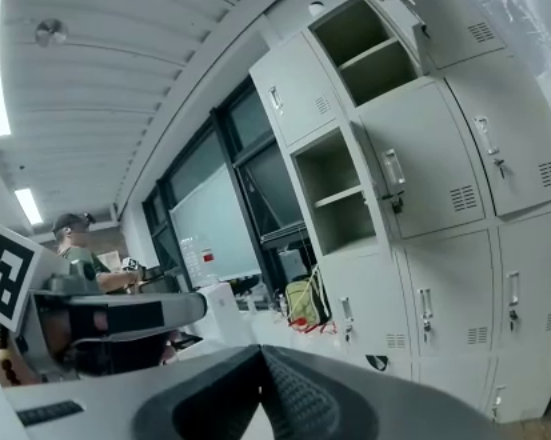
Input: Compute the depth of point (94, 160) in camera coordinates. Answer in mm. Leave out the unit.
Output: 2230
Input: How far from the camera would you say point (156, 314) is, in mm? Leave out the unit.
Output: 125
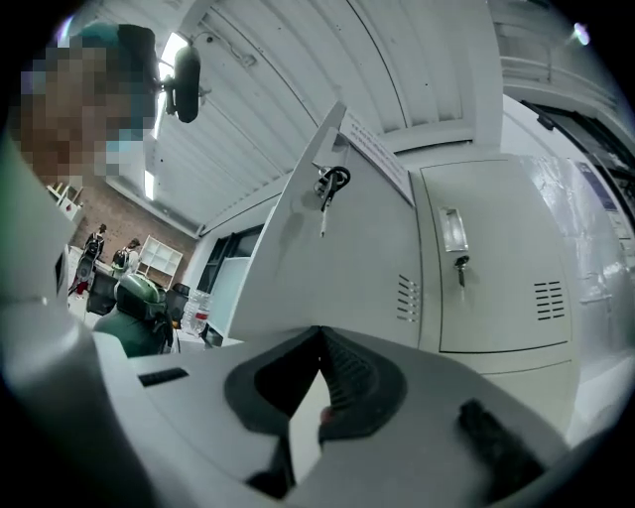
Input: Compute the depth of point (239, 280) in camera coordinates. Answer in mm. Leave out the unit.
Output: 2125
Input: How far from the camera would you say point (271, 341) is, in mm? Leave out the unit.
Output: 79
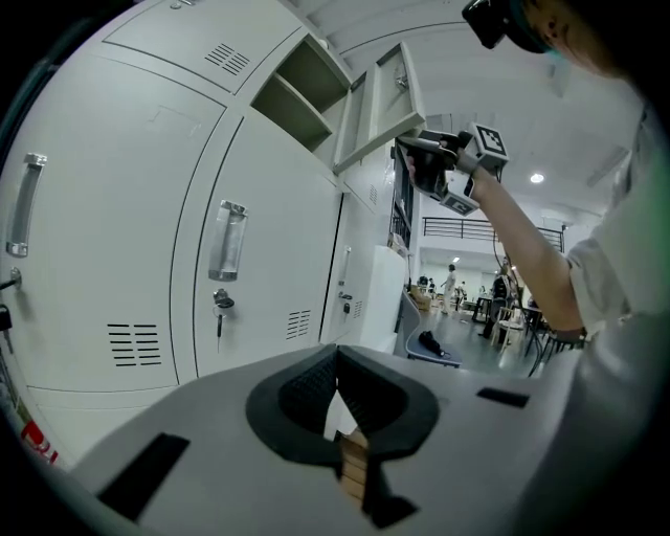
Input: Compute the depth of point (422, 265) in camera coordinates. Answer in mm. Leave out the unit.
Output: 5438
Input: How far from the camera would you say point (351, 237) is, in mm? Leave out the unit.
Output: 467
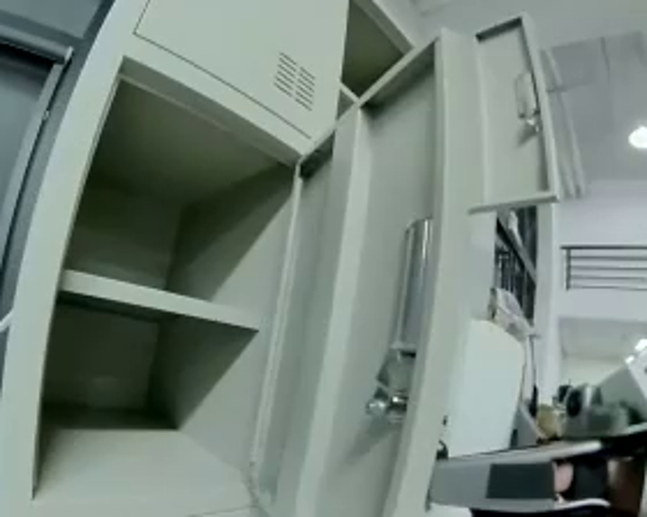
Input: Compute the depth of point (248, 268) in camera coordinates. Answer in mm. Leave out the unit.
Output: 516
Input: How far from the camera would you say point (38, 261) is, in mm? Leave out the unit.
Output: 223
